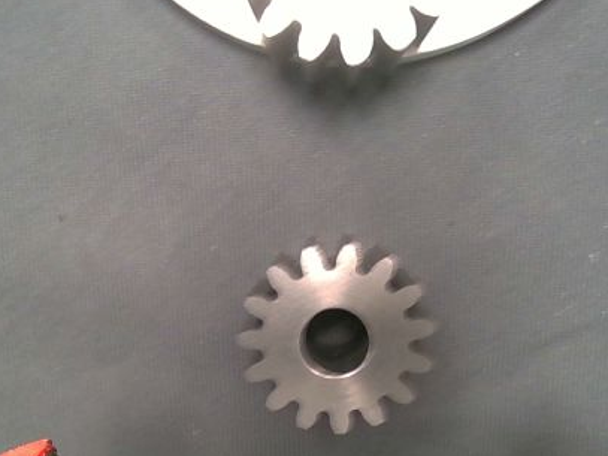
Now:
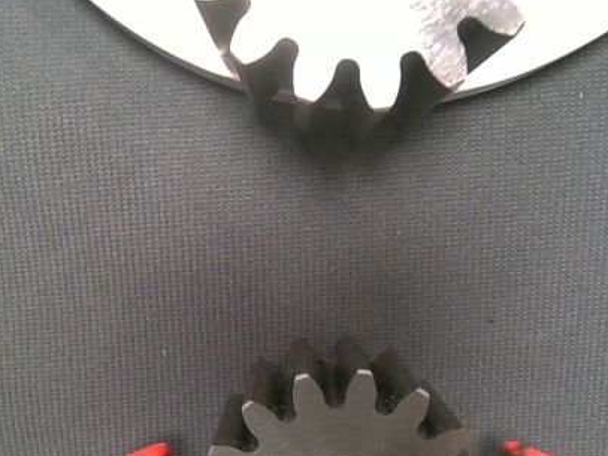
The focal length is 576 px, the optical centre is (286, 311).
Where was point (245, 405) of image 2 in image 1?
[269, 270]
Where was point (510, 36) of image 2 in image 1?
[434, 17]
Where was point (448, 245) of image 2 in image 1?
[419, 167]
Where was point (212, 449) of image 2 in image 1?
[247, 300]
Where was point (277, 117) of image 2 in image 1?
[293, 73]
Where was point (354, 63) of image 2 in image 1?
[337, 36]
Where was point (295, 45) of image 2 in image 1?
[299, 25]
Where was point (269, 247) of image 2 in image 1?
[288, 169]
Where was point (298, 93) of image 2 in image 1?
[302, 57]
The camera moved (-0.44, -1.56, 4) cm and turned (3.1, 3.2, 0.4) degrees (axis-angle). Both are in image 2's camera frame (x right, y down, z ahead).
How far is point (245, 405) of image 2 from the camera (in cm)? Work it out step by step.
In image 1: (269, 270)
Lens distortion: small
Corrected for the turn = (269, 270) rotated by (-3.1, -3.2, -0.4) degrees = (237, 301)
Disparity in y = 301 - 405 = -104 px
Pixels from centre = 301 - 311 = -10 px
Depth = (focal length × move down - pixels from centre × move ahead) / disparity = (576 × (-1.56) - (-10) × 4) / (-104) = (-898.56 - (-40)) / (-104) = -858.56 / (-104) = 8.3 cm
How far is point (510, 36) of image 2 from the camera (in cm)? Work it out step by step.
In image 1: (434, 17)
Lens distortion: small
Corrected for the turn = (434, 17) rotated by (-3.1, -3.2, -0.4) degrees = (395, 58)
Disparity in x = 395 - 510 = -115 px
Pixels from centre = 395 - 286 = 109 px
Depth = (focal length × move right - pixels from centre × move ahead) / disparity = (576 × (-0.44) - 109 × 4) / (-115) = (-253.44 - 436) / (-115) = -689.44 / (-115) = 6.0 cm
